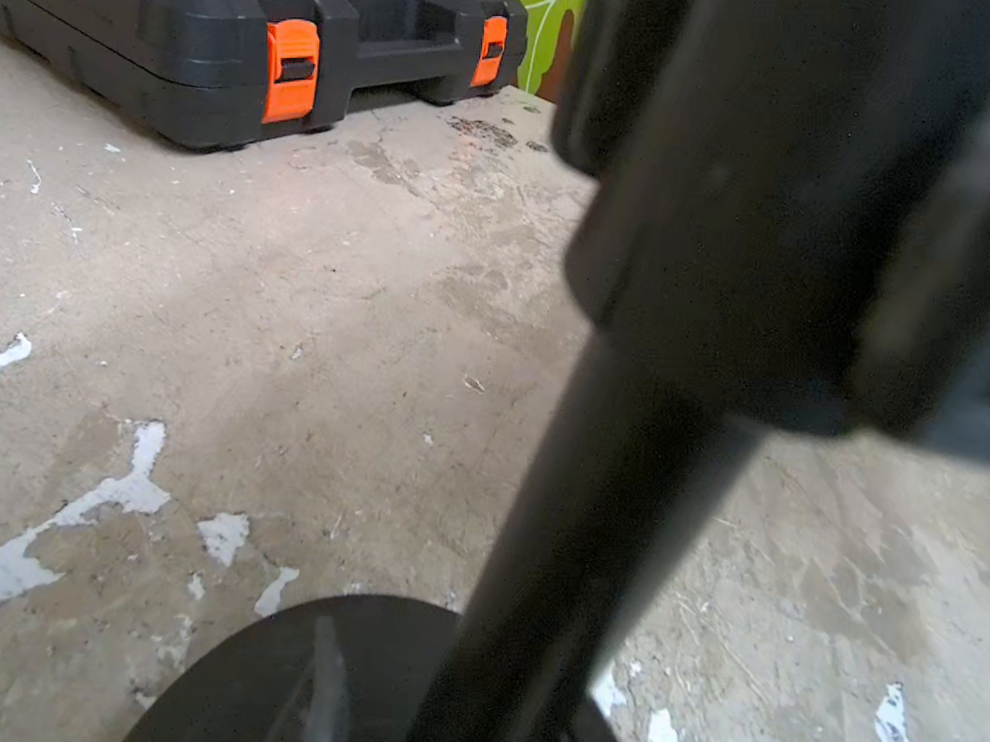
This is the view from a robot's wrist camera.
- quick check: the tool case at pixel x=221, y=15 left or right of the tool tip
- left
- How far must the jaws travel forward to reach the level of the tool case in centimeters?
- 27.4 cm
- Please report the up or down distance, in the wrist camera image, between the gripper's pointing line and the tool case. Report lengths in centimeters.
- up 8.0 cm
